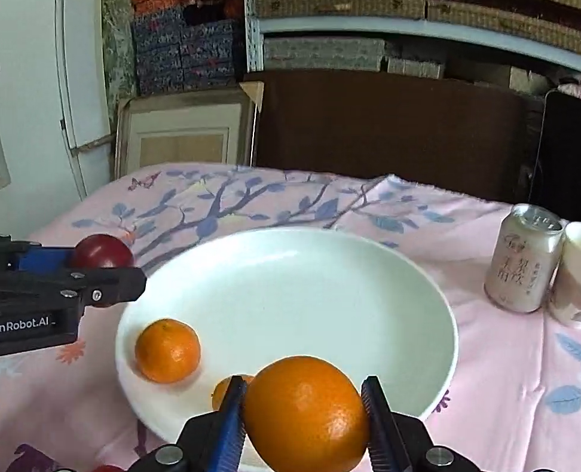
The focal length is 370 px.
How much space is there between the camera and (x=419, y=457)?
6.8cm

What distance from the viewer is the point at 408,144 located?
102.6cm

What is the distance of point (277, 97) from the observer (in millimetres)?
1142

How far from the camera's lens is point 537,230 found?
26.4 centimetres

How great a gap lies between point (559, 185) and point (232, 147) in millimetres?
998

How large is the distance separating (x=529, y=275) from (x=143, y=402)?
0.323 metres

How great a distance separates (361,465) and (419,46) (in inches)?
47.36

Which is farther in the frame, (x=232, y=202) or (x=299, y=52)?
(x=299, y=52)

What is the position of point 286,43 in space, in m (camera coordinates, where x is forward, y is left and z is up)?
(1.111, 0.021, 0.645)

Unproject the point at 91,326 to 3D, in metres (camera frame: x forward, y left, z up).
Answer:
(0.303, 0.188, -0.078)

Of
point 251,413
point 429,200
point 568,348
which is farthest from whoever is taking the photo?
point 429,200

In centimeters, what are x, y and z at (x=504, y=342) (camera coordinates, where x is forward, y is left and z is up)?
(26.5, -18.2, -8.4)

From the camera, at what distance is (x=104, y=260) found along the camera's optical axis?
6.95 inches

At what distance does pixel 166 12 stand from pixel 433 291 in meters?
1.502

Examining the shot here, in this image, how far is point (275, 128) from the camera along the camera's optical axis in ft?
3.853

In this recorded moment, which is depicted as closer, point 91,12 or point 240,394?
point 240,394

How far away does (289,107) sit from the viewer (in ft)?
3.729

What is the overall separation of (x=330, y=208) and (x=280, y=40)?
2.951 feet

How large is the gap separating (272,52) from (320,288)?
1.059 m

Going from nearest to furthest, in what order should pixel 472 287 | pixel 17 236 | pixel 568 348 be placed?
pixel 568 348 → pixel 472 287 → pixel 17 236

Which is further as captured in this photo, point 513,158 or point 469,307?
point 513,158

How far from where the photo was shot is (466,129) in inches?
36.79

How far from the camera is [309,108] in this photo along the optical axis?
3.653ft
